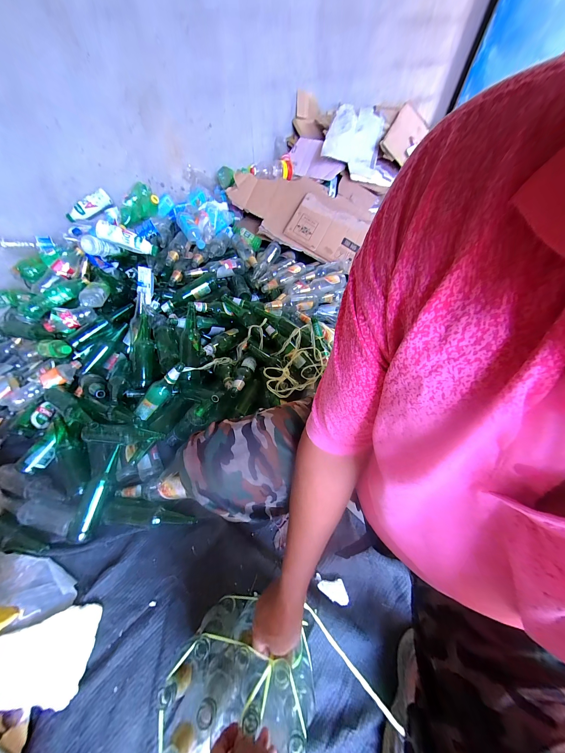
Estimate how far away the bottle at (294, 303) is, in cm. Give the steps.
Edges: (265, 304), (317, 304)
Physical size ~ 22.3 cm
Size in the image = 317 - 265 = 52 px
Focal length ~ 240 px
Depth = focal length * physical size / size in the image = 240 * 22.3 / 52 = 102.9 cm
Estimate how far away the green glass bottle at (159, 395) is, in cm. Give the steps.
Edges: (180, 362), (141, 421)
Physical size ~ 22.5 cm
Size in the image = sqrt((180 - 141)**2 + (421 - 362)**2) = 71 px
Depth = focal length * physical size / size in the image = 240 * 22.5 / 71 = 76.1 cm
